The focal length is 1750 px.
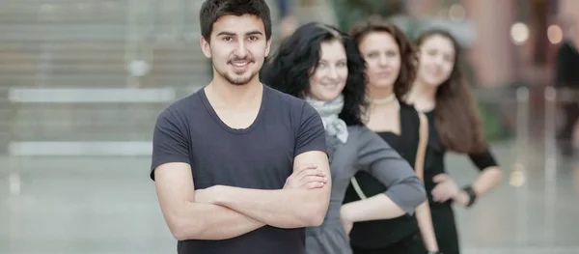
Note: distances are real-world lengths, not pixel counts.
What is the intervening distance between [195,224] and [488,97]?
2875 cm

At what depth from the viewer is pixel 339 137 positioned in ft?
17.6

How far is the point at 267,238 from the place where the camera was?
426cm

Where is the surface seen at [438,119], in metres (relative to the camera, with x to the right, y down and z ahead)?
(0.63, -0.03, 7.41)

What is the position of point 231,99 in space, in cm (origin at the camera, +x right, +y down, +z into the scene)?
(-14, -7, 426)

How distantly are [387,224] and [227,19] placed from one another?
6.26ft

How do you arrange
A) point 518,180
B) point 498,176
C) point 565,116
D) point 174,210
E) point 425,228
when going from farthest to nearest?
point 565,116, point 518,180, point 498,176, point 425,228, point 174,210

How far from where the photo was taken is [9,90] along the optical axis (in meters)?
23.7

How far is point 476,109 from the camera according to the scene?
7793mm

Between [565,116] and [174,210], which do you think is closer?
[174,210]

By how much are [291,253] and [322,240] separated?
2.81ft

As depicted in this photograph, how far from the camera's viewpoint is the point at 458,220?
14.6 m

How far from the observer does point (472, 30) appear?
40.9 m

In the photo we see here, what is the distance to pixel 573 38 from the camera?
84.1 feet

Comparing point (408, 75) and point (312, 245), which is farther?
point (408, 75)

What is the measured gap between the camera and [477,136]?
25.0 feet

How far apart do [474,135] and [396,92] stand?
964mm

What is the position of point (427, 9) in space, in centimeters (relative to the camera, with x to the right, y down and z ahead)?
(402, -344, 5127)

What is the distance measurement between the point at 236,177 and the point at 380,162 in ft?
4.57

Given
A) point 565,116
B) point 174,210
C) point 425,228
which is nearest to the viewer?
point 174,210

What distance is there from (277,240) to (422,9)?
49.6 m

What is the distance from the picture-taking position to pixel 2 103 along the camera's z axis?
75.1 feet

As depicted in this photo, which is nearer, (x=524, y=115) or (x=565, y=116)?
(x=565, y=116)
